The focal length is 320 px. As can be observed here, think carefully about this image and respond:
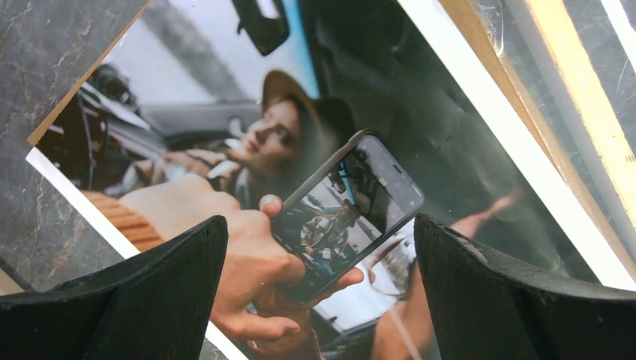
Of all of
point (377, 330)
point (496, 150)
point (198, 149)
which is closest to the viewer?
point (496, 150)

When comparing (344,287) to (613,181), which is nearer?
(613,181)

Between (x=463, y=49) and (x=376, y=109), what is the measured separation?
6.1 cm

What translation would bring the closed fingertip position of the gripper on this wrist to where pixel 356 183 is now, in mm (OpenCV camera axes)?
(25, -17, 76)

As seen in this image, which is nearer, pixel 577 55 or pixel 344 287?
pixel 577 55

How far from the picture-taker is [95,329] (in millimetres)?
63

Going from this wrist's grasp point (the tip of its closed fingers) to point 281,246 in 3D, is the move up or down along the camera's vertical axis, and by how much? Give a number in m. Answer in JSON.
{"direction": "down", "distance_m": 0.032}

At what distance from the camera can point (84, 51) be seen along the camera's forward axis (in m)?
0.23

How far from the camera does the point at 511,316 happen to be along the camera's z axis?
0.07m

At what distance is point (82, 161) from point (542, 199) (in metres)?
0.33

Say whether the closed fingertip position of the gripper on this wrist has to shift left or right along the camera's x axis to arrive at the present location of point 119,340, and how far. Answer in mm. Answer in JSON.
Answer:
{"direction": "left", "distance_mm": 42}

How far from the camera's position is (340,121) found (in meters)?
0.21

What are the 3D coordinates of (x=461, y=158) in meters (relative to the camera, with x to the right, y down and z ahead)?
(0.090, -0.014, 0.210)

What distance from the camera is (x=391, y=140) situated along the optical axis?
0.697ft

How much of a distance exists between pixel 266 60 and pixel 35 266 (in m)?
0.29

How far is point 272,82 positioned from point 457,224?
15.8cm

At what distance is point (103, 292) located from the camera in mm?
66

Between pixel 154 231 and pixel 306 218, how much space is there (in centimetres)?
12.6

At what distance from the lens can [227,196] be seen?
0.794ft

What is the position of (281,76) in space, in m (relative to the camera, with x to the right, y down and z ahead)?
(-0.027, -0.067, 0.210)

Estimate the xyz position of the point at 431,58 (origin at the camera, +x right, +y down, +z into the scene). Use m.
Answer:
(0.065, -0.074, 0.195)

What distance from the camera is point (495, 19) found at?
0.610ft

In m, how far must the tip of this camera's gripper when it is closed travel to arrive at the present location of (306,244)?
0.10

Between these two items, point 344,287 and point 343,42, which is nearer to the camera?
point 343,42

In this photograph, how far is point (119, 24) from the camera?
0.22 meters

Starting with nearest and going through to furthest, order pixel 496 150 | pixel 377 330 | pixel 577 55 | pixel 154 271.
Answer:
1. pixel 154 271
2. pixel 577 55
3. pixel 496 150
4. pixel 377 330

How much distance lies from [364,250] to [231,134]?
0.13 metres
